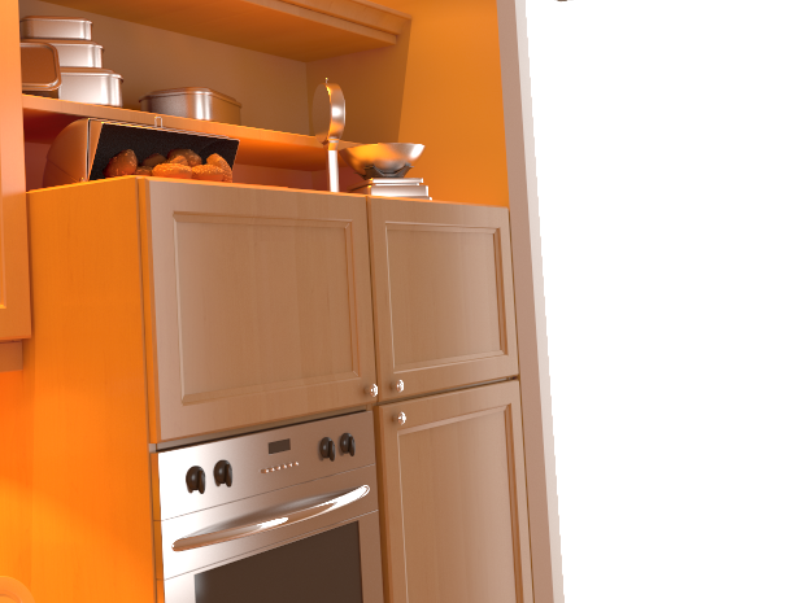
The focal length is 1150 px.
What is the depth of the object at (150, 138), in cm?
210.5
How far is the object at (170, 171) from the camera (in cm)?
203.2
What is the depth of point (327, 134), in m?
2.55
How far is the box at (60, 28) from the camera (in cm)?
225.0
